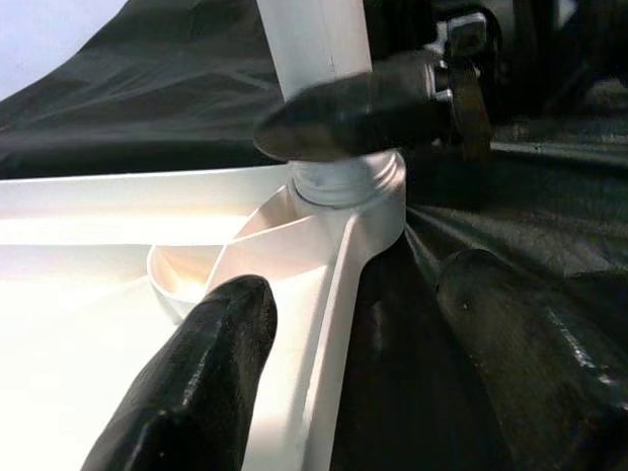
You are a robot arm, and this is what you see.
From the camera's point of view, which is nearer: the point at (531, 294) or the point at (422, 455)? The point at (531, 294).
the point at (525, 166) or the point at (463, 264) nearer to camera The point at (463, 264), by the look of it.
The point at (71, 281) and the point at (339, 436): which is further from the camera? My answer is the point at (71, 281).
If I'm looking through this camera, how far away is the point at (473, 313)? 3.4 inches.
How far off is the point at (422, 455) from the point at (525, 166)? Estimated: 6.2 inches.
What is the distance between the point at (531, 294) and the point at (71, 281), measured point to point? roughly 9.1 inches
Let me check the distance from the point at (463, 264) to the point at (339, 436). Best guess: 3.3 inches.
